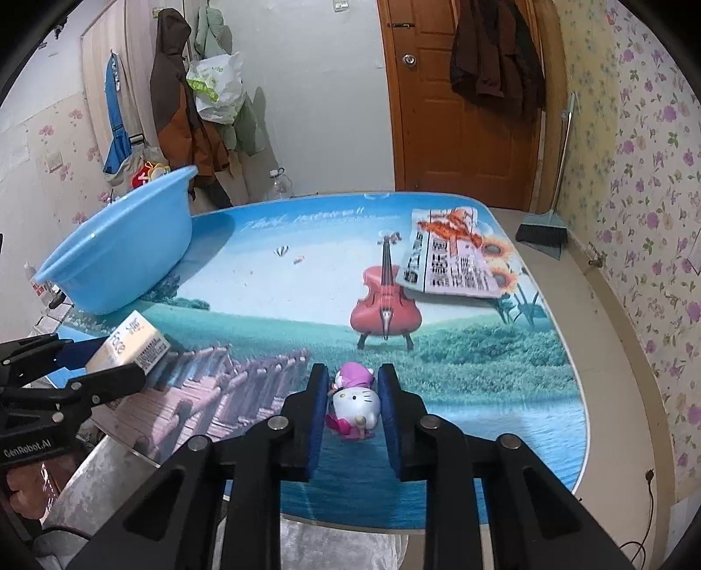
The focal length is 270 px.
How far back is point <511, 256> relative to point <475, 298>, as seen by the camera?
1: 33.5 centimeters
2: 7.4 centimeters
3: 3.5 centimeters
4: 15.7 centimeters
3
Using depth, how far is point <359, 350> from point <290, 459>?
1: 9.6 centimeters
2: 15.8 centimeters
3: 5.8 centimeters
1
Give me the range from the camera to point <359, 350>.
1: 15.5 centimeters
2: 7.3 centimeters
1
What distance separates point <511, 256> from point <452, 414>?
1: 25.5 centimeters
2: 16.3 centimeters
2
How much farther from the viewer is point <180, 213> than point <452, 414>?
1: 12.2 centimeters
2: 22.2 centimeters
1
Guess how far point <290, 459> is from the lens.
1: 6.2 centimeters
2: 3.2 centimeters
1
